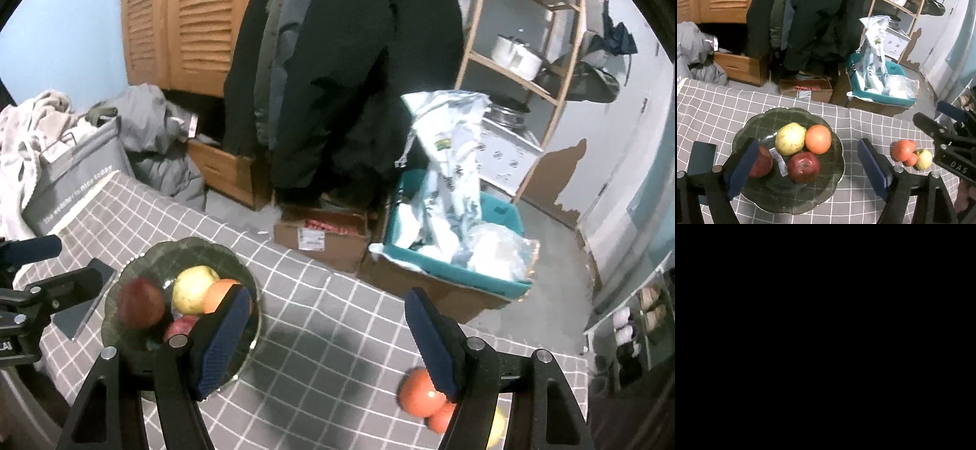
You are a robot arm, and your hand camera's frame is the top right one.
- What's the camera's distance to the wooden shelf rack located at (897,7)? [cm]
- ~53.3 cm
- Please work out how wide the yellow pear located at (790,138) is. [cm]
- ~6.2 cm
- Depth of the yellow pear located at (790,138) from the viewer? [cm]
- ~29.0 cm
